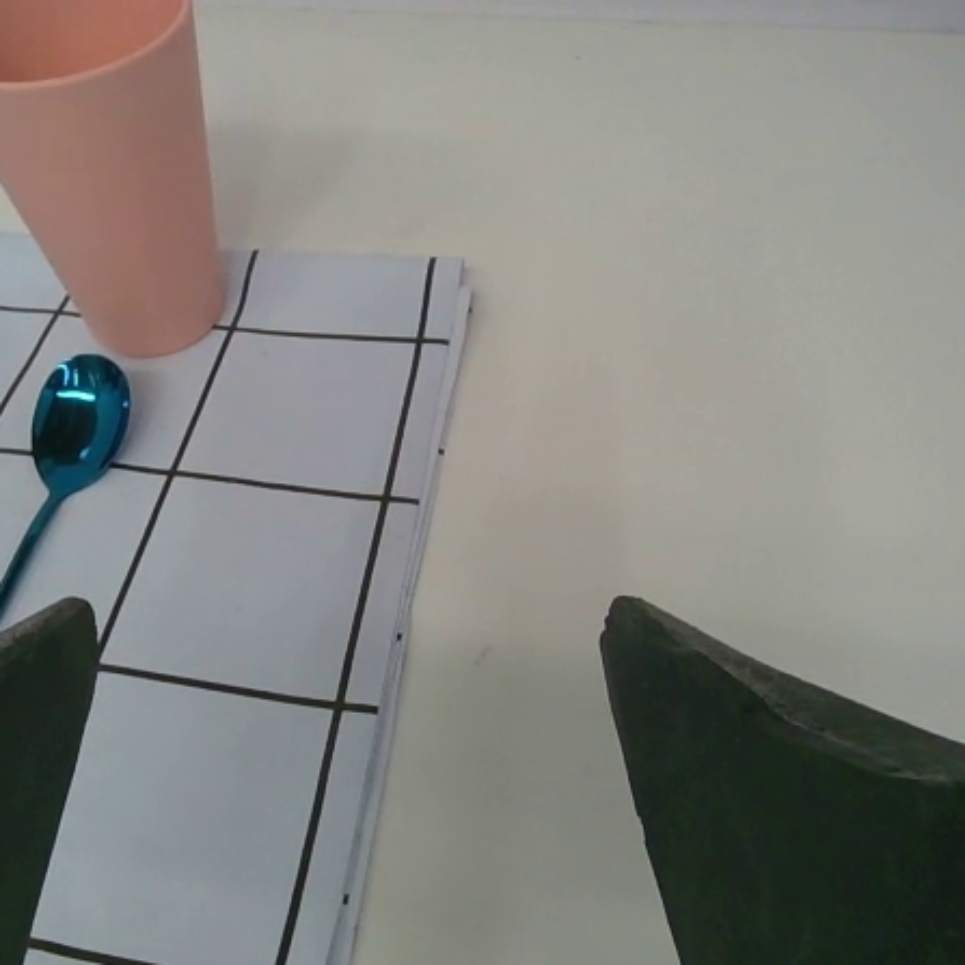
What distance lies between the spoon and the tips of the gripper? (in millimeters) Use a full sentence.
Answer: The gap between the jaw tips and the spoon is about 201 millimetres.
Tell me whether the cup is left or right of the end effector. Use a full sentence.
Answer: The cup lies to the gripper's left.
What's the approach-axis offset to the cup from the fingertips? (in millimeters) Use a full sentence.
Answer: Measured along the approach axis, the fingertips are short of the cup by 180 millimetres.
